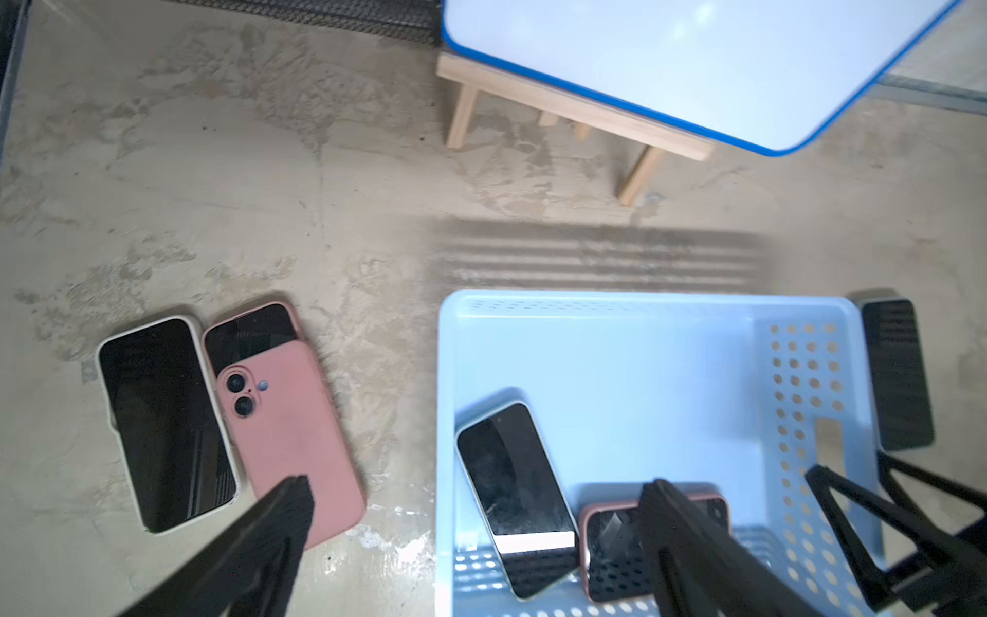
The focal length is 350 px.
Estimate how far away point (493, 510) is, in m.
0.292
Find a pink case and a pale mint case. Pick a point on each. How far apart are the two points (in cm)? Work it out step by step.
Pink case: at (609, 534), depth ~ 30.2 cm
Pale mint case: at (512, 481), depth ~ 29.6 cm
Difference in the image plane ~ 9.8 cm
Depth difference = 30.2 - 29.6 = 0.6 cm
Straight-line distance = sqrt(difference in the image plane**2 + depth difference**2) = sqrt(9.8**2 + 0.6**2) = 9.8 cm
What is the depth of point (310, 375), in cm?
27.9
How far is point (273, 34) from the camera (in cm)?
31.2
